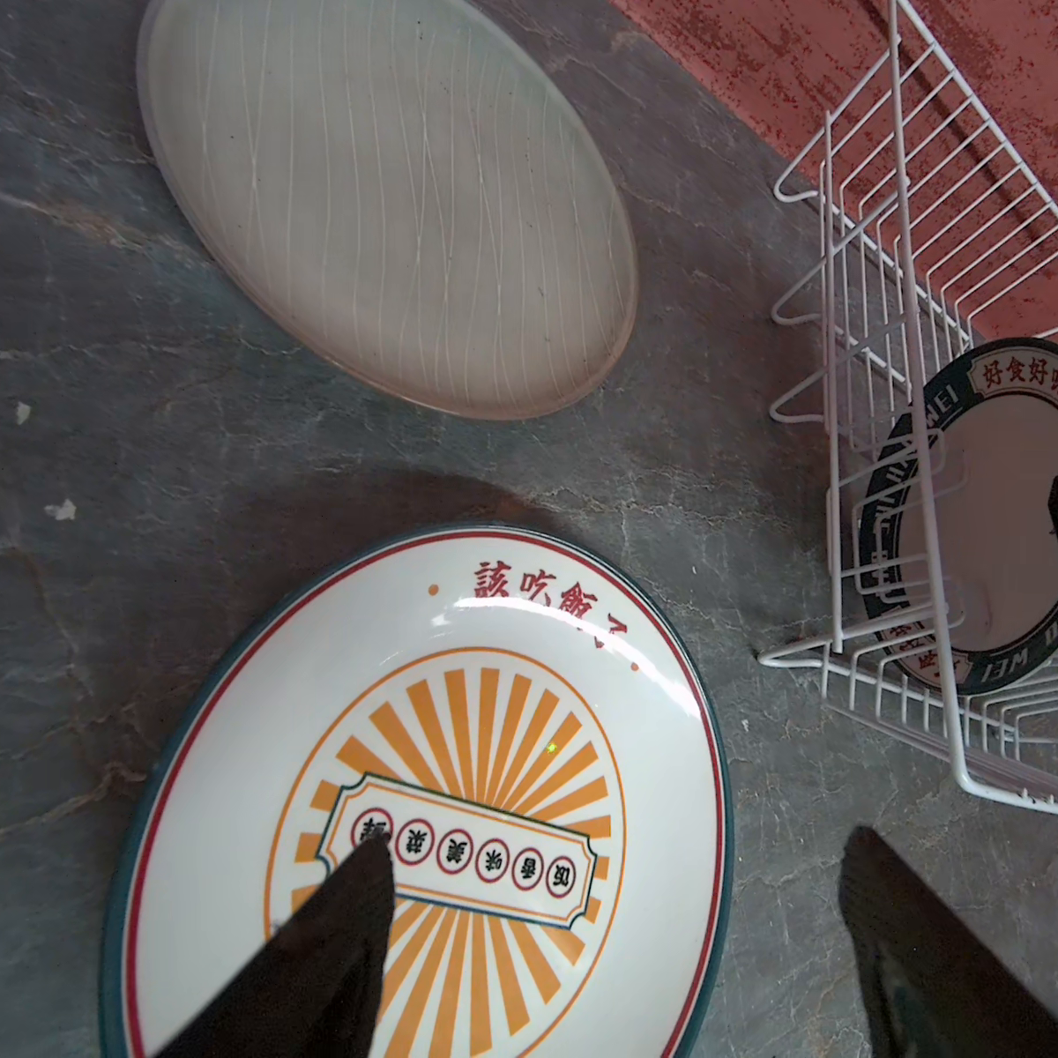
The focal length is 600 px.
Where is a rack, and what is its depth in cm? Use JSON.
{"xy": [957, 255], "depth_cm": 58.6}
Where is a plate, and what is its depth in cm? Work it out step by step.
Pixel: (463, 699)
Opposite edges: (145, 792), (727, 792)
Apparent span = 727 - 145 = 582 px
True span ~ 19.7 cm
Depth = focal length * true span / apparent span = 600 * 19.7 / 582 = 20.3 cm
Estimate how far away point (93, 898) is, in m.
0.158
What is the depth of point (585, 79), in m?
0.362
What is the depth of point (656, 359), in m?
0.338
